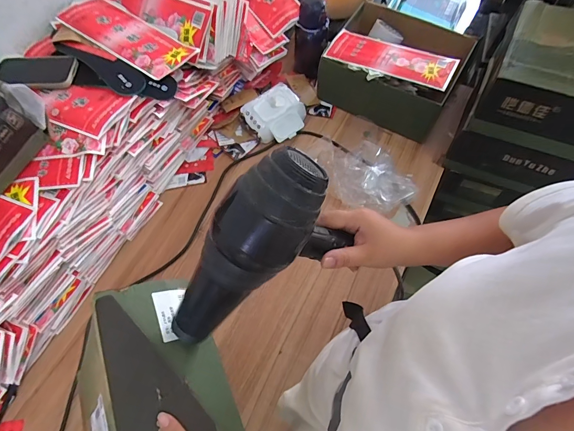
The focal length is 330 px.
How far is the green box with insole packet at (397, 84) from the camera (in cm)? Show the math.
Opposite edges: (329, 44), (449, 96)
Actual size ≈ 34.3 cm
Size in pixels = sqrt((449 - 329)^2 + (96 - 44)^2) = 131 px
Depth = focal length * actual size / size in pixels = 330 * 34.3 / 131 = 86.4 cm
